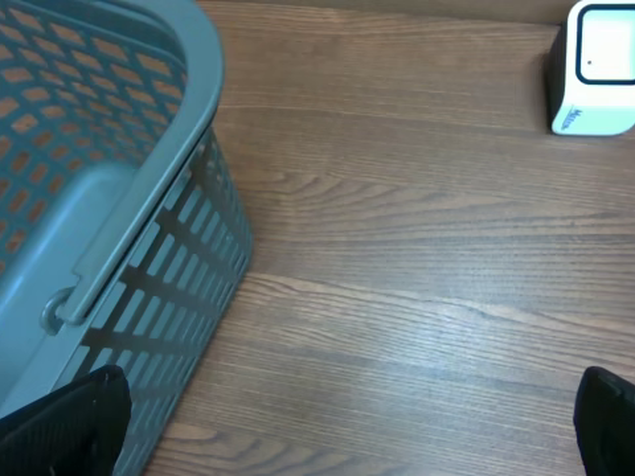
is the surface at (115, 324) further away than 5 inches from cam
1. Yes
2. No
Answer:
1
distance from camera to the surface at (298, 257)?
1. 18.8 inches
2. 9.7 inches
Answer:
1
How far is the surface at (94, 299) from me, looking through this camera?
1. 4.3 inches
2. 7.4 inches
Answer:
2
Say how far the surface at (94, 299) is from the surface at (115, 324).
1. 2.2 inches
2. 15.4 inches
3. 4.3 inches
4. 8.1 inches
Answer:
1
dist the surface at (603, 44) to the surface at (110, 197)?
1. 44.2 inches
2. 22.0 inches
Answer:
2
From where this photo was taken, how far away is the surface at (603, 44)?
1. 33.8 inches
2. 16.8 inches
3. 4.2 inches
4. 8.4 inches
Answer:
2
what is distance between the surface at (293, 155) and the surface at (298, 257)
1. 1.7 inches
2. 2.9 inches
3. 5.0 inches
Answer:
3
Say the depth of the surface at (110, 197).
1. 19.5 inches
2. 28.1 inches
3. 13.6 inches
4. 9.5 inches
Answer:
1
